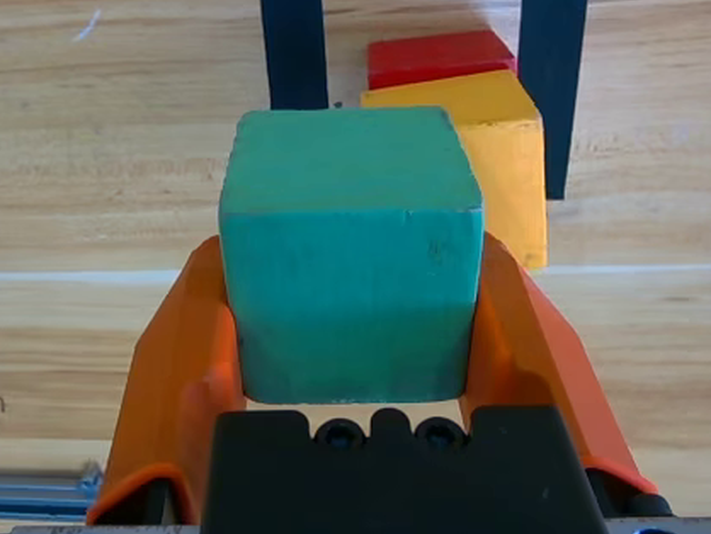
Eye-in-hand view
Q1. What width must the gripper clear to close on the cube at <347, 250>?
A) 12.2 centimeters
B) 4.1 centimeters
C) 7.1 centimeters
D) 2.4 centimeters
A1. B

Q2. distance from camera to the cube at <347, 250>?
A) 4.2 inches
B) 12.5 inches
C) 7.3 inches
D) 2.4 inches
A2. A

